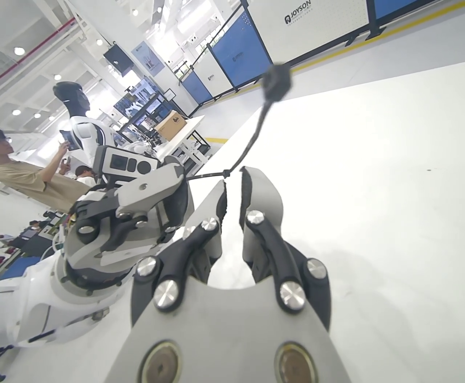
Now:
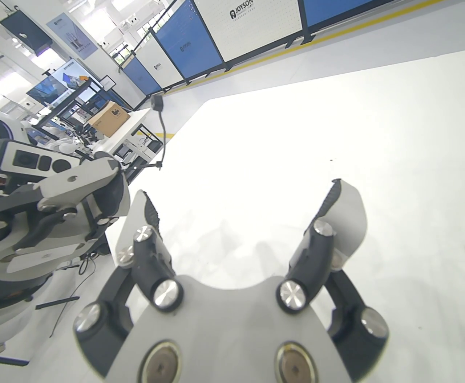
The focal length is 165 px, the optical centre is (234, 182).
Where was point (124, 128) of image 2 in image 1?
[181, 133]
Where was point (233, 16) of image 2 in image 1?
[288, 21]
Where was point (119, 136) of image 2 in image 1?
[177, 140]
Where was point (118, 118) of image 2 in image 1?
[177, 125]
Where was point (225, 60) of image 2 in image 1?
[275, 65]
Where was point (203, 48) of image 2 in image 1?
[255, 56]
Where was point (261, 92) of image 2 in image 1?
[326, 94]
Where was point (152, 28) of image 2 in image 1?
[209, 44]
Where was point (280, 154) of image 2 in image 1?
[354, 161]
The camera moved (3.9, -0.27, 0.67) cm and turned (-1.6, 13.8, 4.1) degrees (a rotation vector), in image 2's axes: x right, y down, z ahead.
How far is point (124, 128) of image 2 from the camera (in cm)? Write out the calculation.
In image 1: (181, 133)
Lens distortion: small
Corrected for the turn = (181, 133) rotated by (1.6, -13.8, -4.1) degrees = (127, 128)
Shift in x = 127 - 124 = 3 px, too small to triangulate
Depth by eye: about 138.7 cm
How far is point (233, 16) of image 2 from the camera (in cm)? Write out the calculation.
In image 1: (288, 21)
Lens distortion: small
Corrected for the turn = (288, 21) rotated by (1.6, -13.8, -4.1) degrees = (236, 16)
Shift in x = 236 - 233 = 3 px, too small to triangulate
Depth by eye: about 206.4 cm
